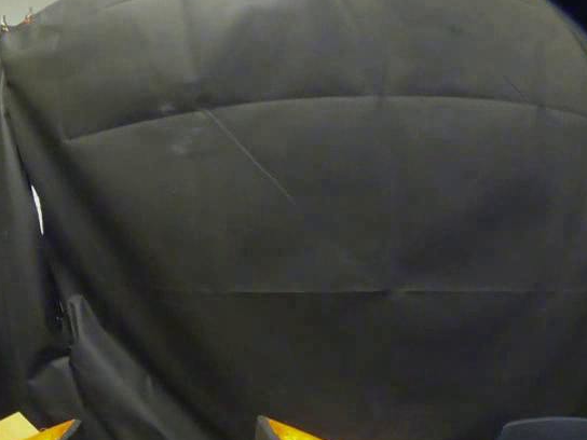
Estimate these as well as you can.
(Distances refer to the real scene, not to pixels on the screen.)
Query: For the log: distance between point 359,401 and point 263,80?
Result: 70.7 cm.
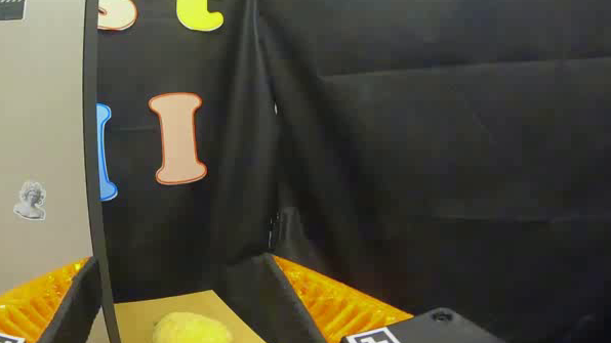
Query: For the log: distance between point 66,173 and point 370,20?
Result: 68.3 cm.
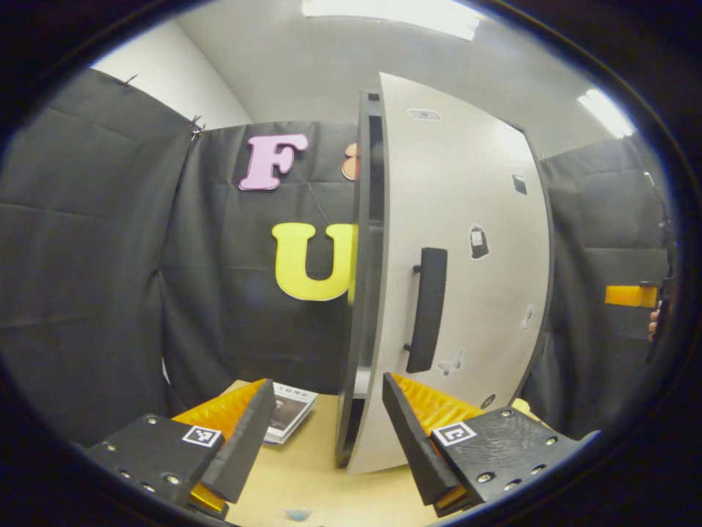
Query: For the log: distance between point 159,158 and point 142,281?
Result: 72.1 cm.
